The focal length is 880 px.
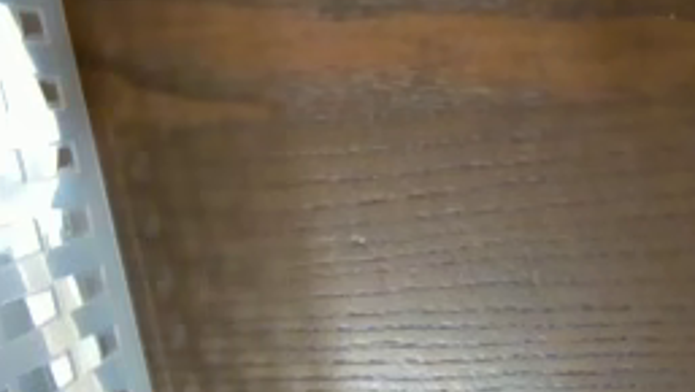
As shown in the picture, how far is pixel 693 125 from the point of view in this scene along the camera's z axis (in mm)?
178

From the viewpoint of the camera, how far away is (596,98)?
183mm

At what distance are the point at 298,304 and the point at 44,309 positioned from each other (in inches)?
2.07

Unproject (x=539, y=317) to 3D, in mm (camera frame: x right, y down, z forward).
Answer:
(43, 27, 194)

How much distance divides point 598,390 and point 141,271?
11.2 cm

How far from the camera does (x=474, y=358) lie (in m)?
0.200

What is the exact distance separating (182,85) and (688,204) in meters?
0.116

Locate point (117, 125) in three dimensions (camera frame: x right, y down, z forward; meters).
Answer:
(-0.051, -0.015, 0.219)

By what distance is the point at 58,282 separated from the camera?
206 millimetres

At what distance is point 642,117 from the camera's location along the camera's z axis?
181mm

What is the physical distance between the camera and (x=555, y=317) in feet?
0.632

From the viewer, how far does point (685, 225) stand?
181 mm

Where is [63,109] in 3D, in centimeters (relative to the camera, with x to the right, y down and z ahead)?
(-6.1, -1.8, 21.5)

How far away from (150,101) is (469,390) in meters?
0.098

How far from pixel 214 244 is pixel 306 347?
32 millimetres

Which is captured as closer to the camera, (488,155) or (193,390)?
(488,155)

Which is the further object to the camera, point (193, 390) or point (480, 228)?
point (193, 390)

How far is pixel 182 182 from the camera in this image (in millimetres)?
216

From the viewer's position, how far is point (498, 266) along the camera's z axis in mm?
195

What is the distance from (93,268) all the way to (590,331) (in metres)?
0.114
